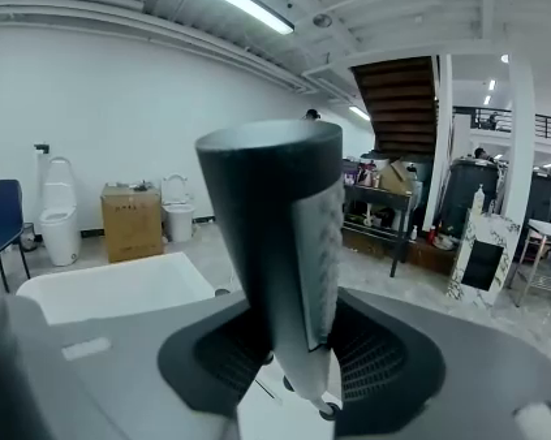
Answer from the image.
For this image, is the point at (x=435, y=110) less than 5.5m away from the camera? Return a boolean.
True
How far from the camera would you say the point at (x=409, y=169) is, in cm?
About 267.9cm
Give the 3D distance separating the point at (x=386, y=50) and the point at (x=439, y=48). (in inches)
About 26.9in
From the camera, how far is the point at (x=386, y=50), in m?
About 1.700m
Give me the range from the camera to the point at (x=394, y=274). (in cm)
About 180.7cm
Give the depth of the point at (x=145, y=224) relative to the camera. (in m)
About 1.857m
